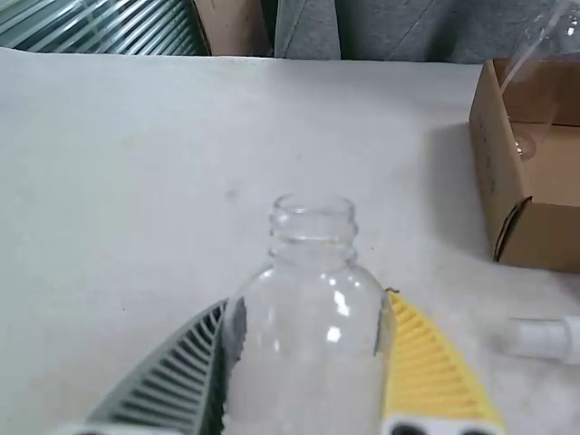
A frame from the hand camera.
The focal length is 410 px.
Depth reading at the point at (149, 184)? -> Estimated at 33.8 cm.
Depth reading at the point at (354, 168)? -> Estimated at 32.6 cm.
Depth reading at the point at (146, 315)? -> Estimated at 25.2 cm.
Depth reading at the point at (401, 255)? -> Estimated at 26.3 cm.
